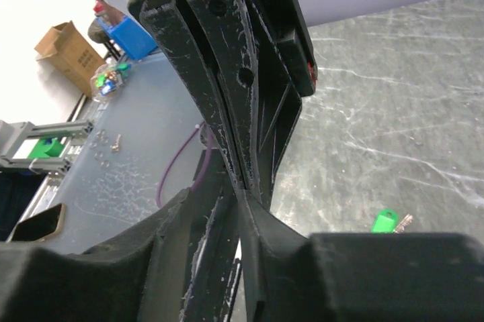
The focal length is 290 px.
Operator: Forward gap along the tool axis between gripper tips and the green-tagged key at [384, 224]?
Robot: 8.3 centimeters.
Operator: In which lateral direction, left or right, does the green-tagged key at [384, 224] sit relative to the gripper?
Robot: Confirmed: right.
